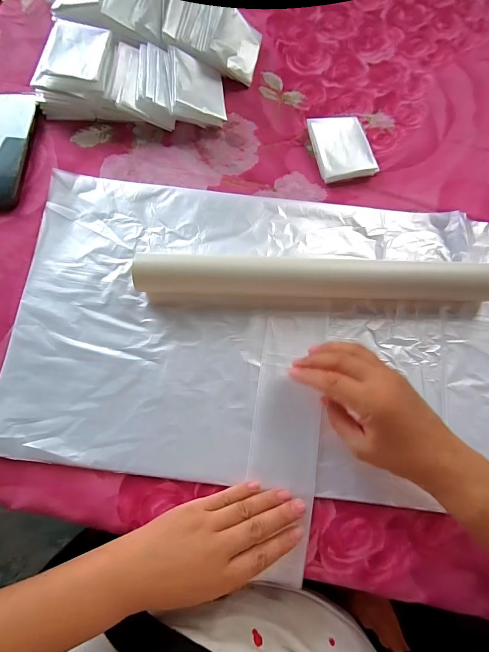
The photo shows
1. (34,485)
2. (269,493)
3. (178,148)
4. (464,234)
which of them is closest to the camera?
(269,493)

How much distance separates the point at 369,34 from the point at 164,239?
1.332 feet

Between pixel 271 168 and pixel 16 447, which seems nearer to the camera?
pixel 16 447

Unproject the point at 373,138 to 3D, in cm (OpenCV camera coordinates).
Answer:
(16.0, -23.2, 40.0)

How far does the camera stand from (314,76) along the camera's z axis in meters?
0.423

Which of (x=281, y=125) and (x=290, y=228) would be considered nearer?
(x=290, y=228)

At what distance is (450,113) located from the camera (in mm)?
410

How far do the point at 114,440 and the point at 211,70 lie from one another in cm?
43.8

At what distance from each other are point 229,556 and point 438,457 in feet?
0.560

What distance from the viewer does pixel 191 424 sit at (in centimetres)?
30.4

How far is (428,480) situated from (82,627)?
271mm

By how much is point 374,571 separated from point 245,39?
1.956 ft

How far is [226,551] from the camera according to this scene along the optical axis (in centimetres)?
24.7

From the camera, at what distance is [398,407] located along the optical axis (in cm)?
23.3

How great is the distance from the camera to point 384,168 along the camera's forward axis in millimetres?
389

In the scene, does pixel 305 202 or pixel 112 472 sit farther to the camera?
pixel 305 202

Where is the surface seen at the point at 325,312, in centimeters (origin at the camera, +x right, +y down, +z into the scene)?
(8.4, -1.4, 34.0)

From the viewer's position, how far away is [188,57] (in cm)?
38.3

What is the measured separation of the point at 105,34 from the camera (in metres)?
0.381

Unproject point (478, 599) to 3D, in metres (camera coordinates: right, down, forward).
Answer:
(0.199, 0.232, 0.276)

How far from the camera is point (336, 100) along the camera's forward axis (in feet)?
1.361

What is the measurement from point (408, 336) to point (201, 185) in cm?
28.3

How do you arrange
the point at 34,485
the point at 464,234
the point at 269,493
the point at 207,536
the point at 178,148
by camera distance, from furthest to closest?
the point at 178,148 > the point at 464,234 > the point at 34,485 > the point at 269,493 > the point at 207,536
